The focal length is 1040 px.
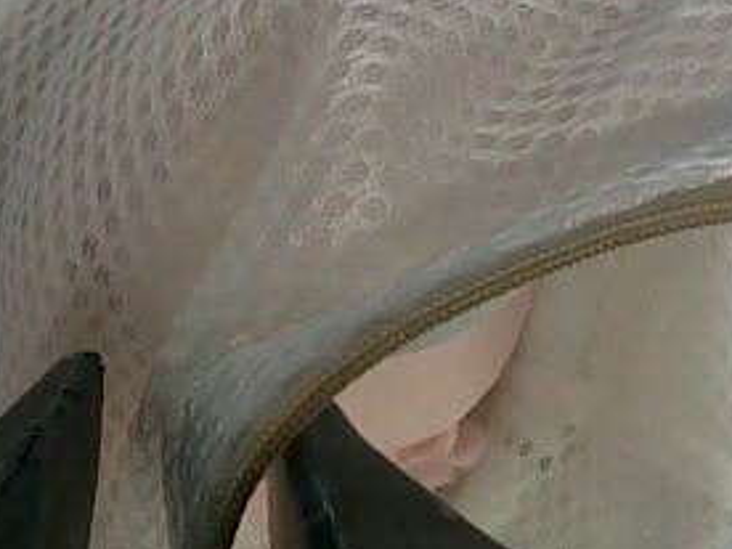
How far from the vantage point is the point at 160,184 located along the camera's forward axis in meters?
0.145

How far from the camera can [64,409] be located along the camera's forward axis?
0.117 m

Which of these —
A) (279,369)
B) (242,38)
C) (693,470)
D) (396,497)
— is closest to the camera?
(396,497)

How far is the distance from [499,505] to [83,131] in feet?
0.416

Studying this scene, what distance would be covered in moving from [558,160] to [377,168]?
2.3 cm

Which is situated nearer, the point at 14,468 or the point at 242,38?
the point at 14,468

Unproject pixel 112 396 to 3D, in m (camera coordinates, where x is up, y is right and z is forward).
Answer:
(-0.018, -0.037, 0.148)

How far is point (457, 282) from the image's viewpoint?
0.116 m

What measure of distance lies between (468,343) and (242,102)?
0.101 m

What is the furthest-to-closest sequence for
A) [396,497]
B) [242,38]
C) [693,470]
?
[693,470], [242,38], [396,497]

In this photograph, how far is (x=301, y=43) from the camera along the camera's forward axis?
0.138 m

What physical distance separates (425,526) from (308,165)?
0.183 feet

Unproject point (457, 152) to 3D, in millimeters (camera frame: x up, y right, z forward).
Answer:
(16, 12, 135)

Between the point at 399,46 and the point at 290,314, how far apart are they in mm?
38

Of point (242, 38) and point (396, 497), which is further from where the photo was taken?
point (242, 38)

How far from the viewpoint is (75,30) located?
0.165 m

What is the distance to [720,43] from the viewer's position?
0.467ft

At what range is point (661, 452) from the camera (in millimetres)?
219

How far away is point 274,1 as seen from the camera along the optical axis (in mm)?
142

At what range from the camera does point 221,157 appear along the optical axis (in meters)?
0.142

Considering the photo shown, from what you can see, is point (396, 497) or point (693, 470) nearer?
point (396, 497)

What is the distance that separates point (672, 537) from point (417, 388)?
2.27 inches

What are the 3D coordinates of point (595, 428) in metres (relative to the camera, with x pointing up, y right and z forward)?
(-0.032, 0.048, 0.227)
